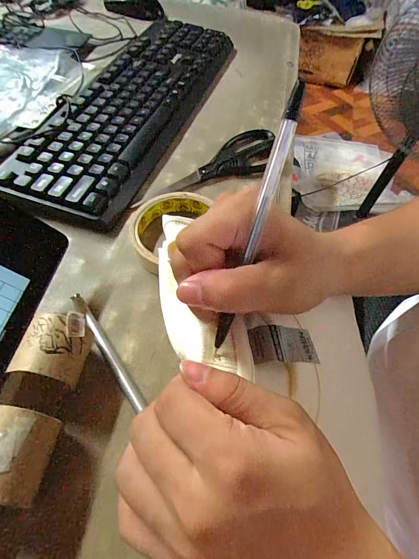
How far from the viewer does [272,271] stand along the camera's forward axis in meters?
0.163

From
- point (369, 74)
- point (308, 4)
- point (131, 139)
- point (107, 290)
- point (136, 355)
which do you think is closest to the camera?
point (136, 355)

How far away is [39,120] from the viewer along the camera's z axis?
398 millimetres

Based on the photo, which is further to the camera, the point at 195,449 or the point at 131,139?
the point at 131,139

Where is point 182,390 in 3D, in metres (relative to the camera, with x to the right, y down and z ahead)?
(-0.013, 0.052, 0.155)

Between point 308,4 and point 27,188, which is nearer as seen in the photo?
point 27,188

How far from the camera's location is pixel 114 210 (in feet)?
1.030

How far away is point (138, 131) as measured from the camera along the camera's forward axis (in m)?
0.366

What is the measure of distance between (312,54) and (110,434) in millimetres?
2375

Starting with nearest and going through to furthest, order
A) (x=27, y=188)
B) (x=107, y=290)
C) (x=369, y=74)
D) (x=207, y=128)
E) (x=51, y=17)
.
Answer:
1. (x=107, y=290)
2. (x=27, y=188)
3. (x=207, y=128)
4. (x=51, y=17)
5. (x=369, y=74)

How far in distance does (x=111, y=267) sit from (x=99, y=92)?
0.256m

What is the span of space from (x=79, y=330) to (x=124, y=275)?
0.082 meters

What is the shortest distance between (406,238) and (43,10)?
2.339 ft

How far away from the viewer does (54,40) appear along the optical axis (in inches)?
19.87

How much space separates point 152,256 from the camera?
274 millimetres

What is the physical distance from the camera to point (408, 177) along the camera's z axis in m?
1.609

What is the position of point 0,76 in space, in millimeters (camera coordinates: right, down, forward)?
(-265, -257, 390)

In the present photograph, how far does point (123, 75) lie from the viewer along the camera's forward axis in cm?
42.4

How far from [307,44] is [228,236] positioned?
2287mm

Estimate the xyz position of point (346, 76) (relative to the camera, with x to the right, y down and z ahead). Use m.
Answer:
(0.900, -1.336, 2.096)

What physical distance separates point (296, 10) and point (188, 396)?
2415mm

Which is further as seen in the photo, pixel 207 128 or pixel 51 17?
pixel 51 17

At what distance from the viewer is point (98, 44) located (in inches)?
20.49
